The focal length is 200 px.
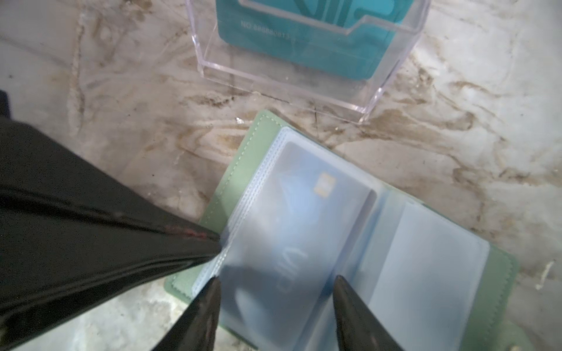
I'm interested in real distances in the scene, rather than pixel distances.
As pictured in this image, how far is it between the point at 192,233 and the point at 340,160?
80 millimetres

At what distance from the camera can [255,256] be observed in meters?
0.10

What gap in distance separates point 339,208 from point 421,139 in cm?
6.8

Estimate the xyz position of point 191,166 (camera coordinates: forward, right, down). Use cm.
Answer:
(11.4, -4.9, -0.4)

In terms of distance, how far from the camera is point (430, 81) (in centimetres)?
12.4

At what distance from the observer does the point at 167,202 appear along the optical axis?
11.1 cm

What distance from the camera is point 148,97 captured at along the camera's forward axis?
0.392 feet

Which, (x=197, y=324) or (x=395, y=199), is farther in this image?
(x=395, y=199)

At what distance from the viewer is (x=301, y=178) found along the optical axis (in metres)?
0.10

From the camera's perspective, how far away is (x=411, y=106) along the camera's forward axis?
122 millimetres

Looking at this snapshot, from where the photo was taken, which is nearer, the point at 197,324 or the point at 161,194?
the point at 197,324

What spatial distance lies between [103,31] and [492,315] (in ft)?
0.88

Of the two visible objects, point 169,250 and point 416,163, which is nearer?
point 169,250

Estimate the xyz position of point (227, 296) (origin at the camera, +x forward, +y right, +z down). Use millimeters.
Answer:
(97, -24, 57)

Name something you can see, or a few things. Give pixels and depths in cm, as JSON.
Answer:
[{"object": "blue card", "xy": [303, 198], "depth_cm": 10.3}, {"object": "card holder", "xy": [240, 158], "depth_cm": 10.8}]

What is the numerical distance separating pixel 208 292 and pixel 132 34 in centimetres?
15.0

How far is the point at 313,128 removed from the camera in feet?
0.39

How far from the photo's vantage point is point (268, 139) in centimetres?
10.8
